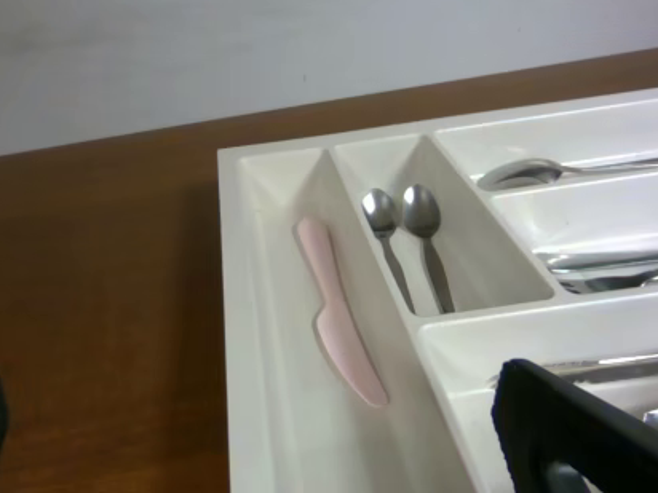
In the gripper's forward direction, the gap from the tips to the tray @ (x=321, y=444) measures 11.5 cm.
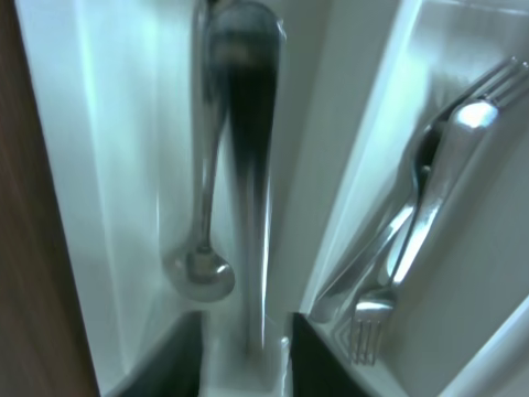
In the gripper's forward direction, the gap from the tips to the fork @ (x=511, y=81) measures 8.9 cm.
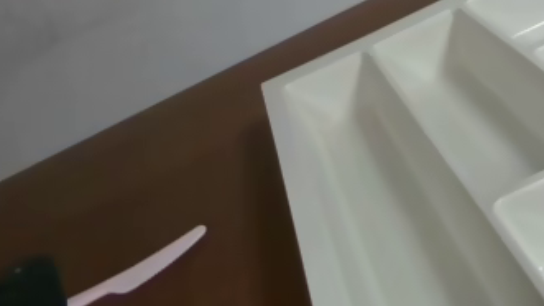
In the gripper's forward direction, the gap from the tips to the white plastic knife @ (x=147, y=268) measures 22.2 cm.
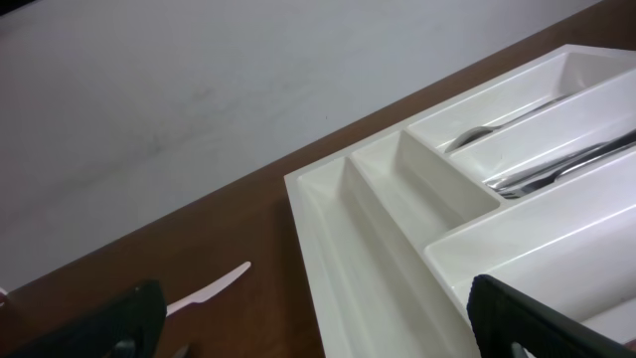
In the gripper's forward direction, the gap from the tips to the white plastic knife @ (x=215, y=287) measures 22.2 cm.
